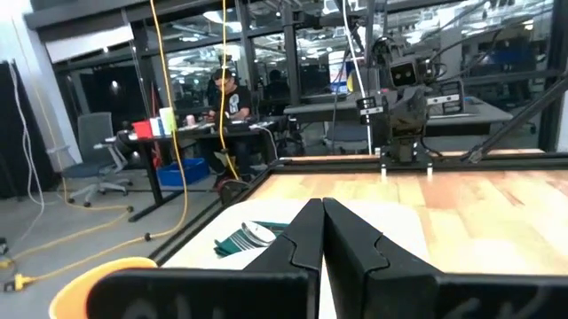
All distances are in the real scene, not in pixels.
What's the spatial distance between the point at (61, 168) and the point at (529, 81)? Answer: About 602 cm
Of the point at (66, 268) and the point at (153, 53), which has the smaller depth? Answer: The point at (66, 268)
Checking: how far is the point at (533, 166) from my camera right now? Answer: About 64 cm
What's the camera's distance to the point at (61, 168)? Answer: About 397 cm
